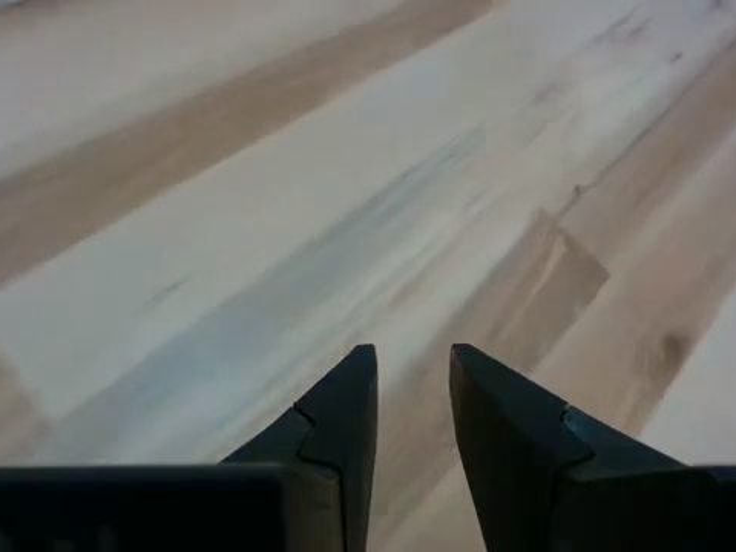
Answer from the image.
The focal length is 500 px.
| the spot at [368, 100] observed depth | 8.3in. |
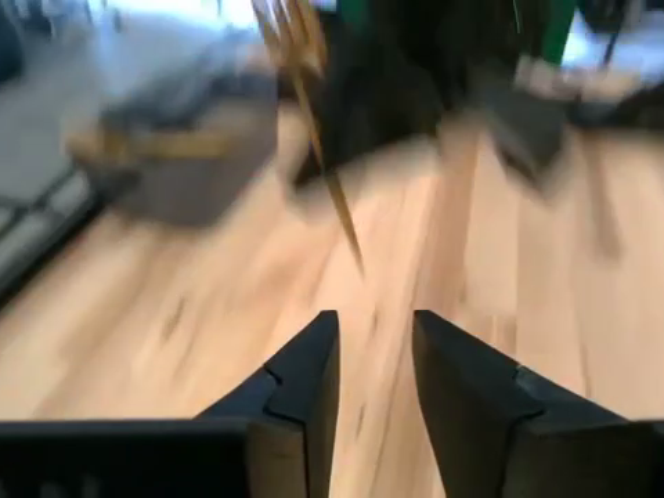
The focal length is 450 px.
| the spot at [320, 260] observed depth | 15.3in. |
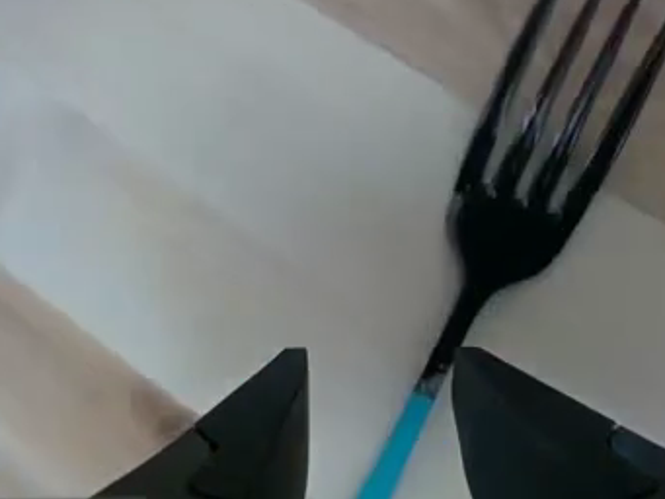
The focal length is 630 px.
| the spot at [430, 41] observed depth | 4.5in. |
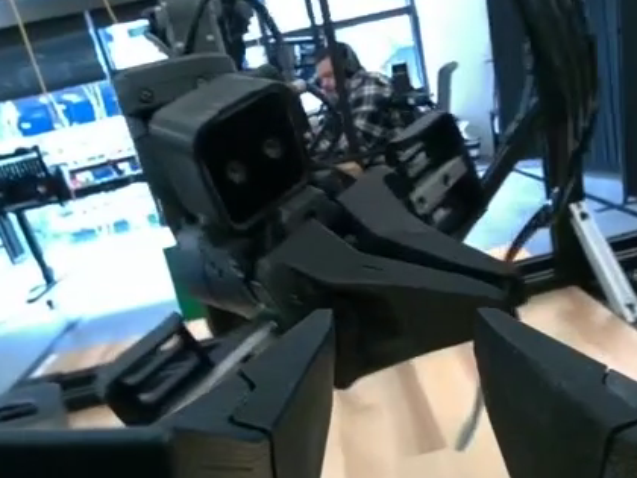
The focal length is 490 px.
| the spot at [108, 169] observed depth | 148.5in. |
